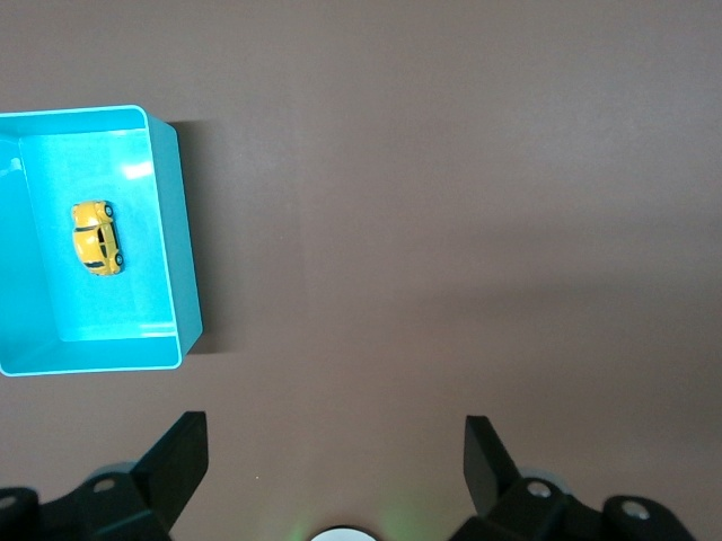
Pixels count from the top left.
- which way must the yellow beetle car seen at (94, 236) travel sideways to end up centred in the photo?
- Right
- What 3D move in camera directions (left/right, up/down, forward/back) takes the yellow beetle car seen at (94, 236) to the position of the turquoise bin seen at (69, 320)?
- 7.5 centimeters left, then 12.2 centimeters down, then 5.9 centimeters forward
